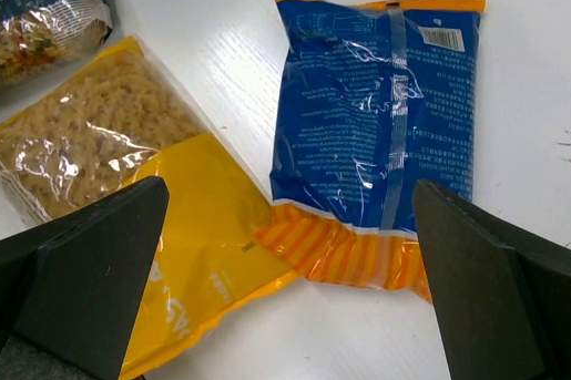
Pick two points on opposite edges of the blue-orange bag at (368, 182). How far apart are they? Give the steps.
Physical span ≈ 23.8 cm
Opposite edges: (363, 285), (379, 1)
Span in the image = √((379 - 363)² + (285 - 1)²) = 284 px
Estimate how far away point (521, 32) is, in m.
0.389
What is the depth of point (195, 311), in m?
0.320
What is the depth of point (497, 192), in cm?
36.4
